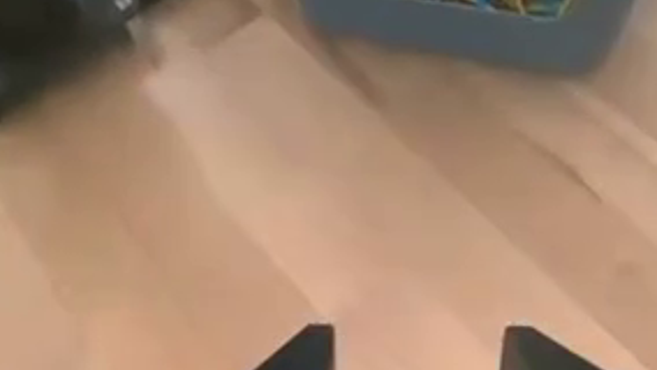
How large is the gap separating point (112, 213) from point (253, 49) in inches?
5.11

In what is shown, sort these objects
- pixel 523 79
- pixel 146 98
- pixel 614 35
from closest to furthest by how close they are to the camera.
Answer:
pixel 614 35 < pixel 523 79 < pixel 146 98

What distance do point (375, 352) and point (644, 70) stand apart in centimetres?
21.4

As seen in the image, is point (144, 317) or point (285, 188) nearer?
point (144, 317)

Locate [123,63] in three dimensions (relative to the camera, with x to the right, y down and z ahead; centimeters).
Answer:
(-12.4, -7.3, 46.5)

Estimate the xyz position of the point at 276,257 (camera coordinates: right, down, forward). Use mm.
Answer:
(-26, 37, 374)

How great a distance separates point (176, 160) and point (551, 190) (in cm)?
20.0

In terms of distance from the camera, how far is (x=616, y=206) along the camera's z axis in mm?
363

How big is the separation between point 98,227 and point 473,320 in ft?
0.66

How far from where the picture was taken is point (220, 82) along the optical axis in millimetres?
445

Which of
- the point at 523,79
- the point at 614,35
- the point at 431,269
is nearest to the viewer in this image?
the point at 431,269

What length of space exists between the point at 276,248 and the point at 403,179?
0.07m

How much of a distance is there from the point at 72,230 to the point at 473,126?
219 mm

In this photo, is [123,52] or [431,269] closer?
[431,269]

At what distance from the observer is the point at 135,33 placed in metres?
0.48

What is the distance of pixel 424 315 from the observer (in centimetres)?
34.5

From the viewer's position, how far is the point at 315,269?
1.204 ft

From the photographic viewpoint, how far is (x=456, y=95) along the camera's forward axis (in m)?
0.41

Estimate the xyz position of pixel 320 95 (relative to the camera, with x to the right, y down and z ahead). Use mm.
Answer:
(-4, -49, 429)

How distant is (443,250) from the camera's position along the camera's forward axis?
1.190ft

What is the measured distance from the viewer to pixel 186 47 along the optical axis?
46.5 centimetres

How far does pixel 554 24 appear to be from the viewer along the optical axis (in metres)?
0.37

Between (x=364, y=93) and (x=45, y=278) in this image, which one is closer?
(x=45, y=278)
